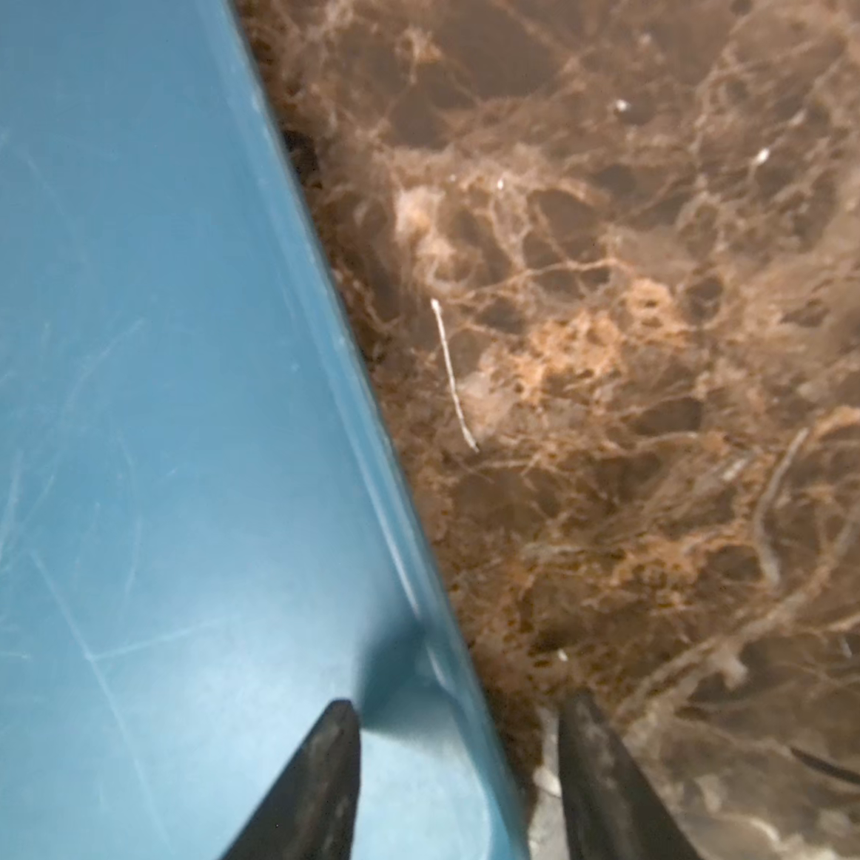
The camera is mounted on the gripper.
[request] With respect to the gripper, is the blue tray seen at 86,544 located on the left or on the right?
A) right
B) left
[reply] B
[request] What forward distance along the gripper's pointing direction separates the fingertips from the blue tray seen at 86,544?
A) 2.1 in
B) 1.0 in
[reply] B
